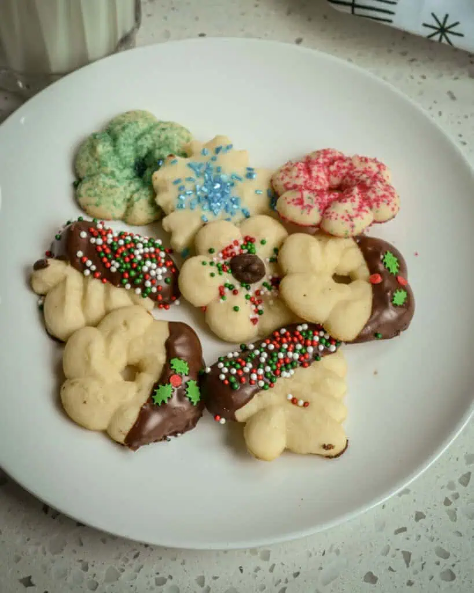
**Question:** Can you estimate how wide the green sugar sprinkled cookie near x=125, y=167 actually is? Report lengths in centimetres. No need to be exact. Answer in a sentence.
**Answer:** That'd be about 4 centimeters.

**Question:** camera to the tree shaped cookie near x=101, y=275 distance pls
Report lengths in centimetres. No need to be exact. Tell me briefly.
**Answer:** Roughly 33 centimeters.

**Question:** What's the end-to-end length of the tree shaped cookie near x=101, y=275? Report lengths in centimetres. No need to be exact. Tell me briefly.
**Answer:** Maybe 5 centimeters.

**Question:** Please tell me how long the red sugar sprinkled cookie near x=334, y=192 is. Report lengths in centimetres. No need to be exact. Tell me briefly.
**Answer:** 4 centimeters or so.

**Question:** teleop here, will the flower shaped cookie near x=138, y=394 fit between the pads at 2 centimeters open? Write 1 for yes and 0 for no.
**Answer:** 0

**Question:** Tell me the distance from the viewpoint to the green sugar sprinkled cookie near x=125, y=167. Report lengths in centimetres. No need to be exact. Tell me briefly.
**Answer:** About 35 centimeters.

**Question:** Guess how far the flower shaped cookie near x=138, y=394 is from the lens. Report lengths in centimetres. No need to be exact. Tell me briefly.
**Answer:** 31 centimeters, roughly.

